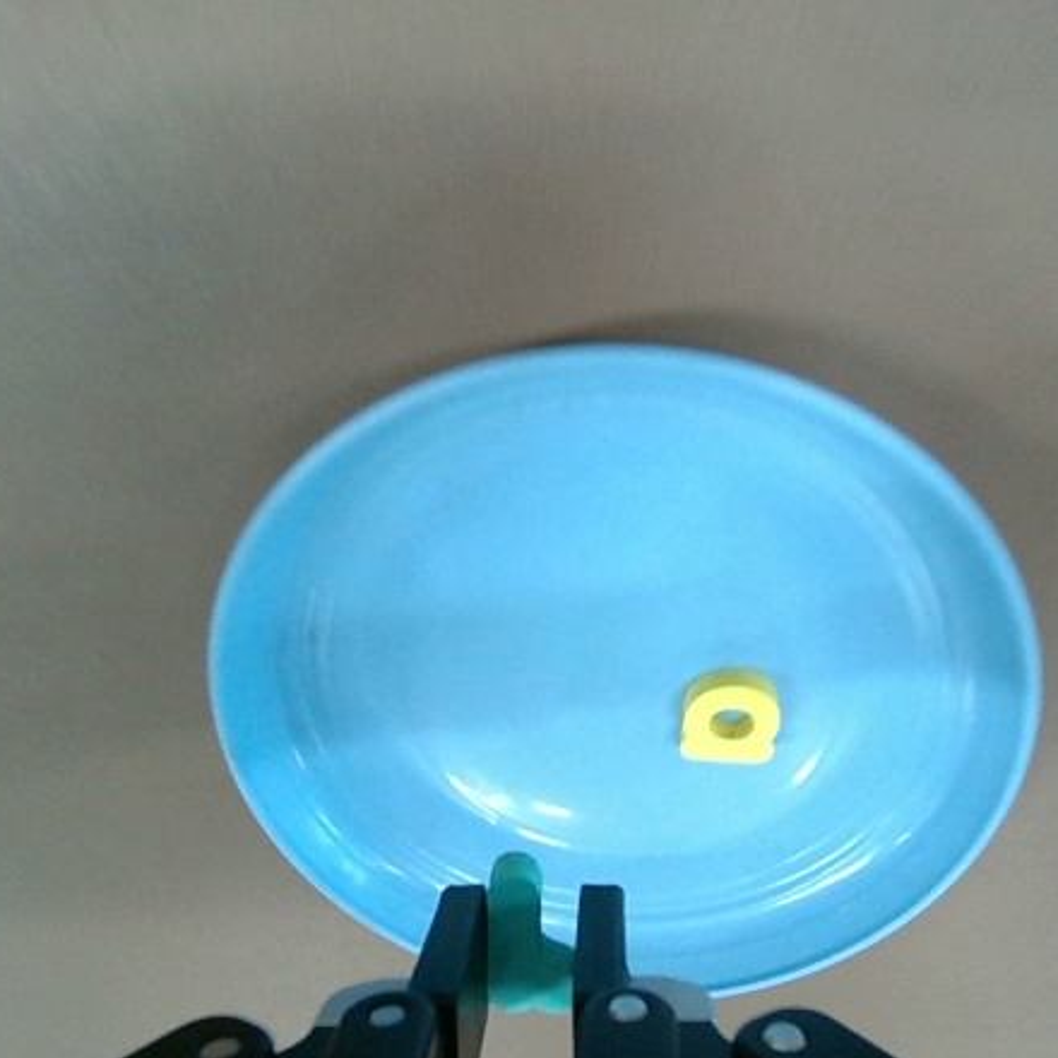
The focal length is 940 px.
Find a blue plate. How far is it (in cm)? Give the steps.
Position in the image: (474, 607)
Endpoints: (221, 602), (1035, 718)
Size in pixels = √((1035 - 221)² + (718 - 602)²) = 822 px
Real size ≈ 18.8 cm
Depth = focal length × real size / size in pixels = 940 × 18.8 / 822 = 21.5 cm
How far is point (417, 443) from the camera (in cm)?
20.1
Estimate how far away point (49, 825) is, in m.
0.282
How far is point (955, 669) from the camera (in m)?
0.226
